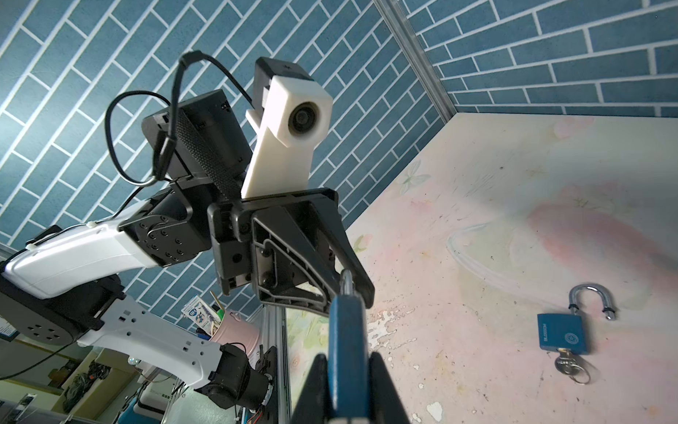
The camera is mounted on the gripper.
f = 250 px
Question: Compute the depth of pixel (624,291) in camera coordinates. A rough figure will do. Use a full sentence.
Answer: From the look of it, pixel (624,291) is 24 cm from the camera.

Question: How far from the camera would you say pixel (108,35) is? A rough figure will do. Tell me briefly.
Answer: The z-distance from the camera to pixel (108,35) is 52 cm.

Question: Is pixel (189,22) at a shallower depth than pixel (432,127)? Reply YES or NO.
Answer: YES

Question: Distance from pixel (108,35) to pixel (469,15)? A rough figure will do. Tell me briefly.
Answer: From pixel (469,15) to pixel (108,35) it is 70 cm.

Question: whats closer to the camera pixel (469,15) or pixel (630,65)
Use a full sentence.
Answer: From the camera's viewpoint, the closer of pixel (469,15) and pixel (630,65) is pixel (630,65).

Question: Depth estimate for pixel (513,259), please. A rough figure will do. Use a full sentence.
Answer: From the look of it, pixel (513,259) is 34 cm from the camera.

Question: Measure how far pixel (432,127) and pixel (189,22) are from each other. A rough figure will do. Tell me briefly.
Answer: The straight-line distance between pixel (432,127) and pixel (189,22) is 64 cm.

